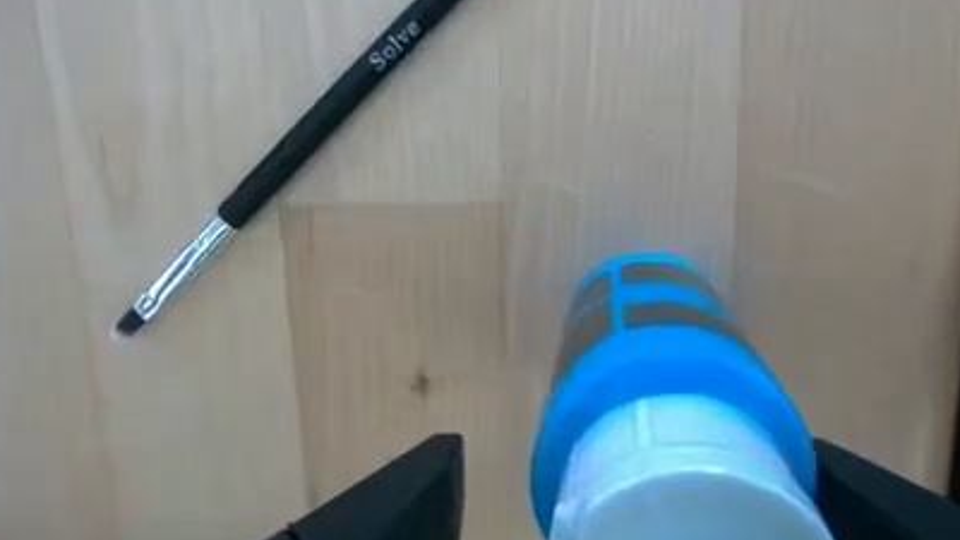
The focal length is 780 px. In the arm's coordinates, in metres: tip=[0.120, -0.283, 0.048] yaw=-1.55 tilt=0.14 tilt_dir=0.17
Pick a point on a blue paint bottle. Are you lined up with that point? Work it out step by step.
Blue paint bottle: pixel (670, 505)
Where the gripper would land: (623, 469)
Gap right in the picture ≈ 0.001 m
Gap up in the picture ≈ 0.014 m, after correcting for the viewing angle (in raw pixels, the point is below the landing spot)
Picture right, in the arm's axes = (cos(yaw), sin(yaw)) = (cos(-1.55), sin(-1.55)) = (0.021, -1.000)
Picture up, in the arm's axes = (-sin(yaw), cos(yaw)) = (1.000, 0.021)
Move = gap right × picture right + gap up × picture up = 0.001 × (0.021, -1.000) + 0.014 × (1.000, 0.021) = (0.014, -0.001) m
New position = tip + move = (0.120, -0.283) + (0.014, -0.001) = (0.134, -0.284) m
Length of the move = √(0.014² + (-0.001)²) = 0.014 m
Lined up (within 0.02 m)? 0.014 < 0.02, so yes
